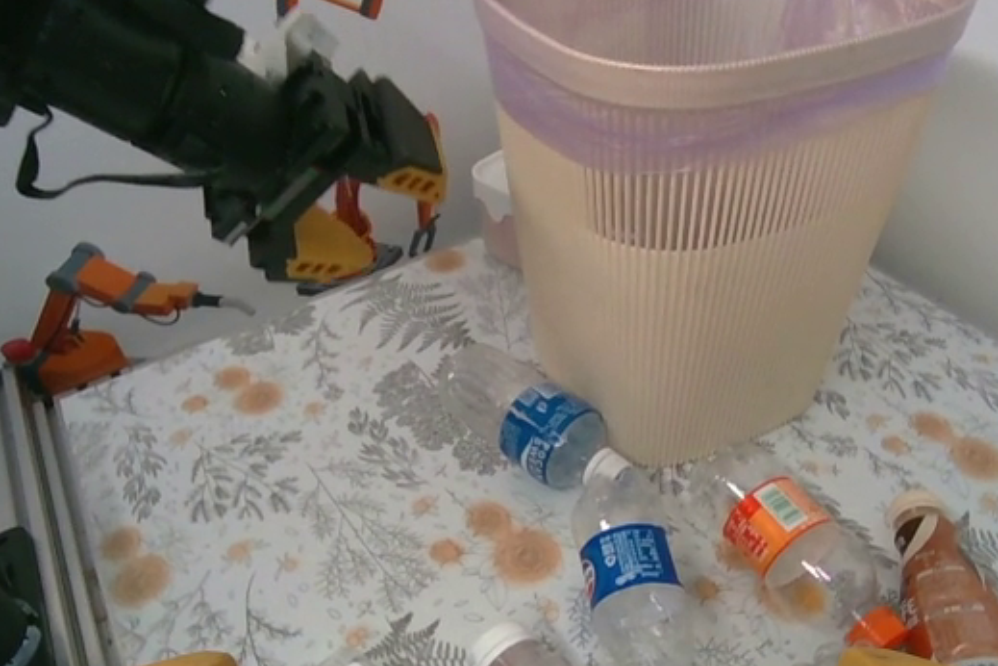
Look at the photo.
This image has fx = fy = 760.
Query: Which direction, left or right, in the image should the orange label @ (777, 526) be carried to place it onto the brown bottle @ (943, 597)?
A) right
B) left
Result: A
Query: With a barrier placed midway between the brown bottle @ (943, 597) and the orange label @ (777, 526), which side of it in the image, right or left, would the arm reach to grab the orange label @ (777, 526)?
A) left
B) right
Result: A
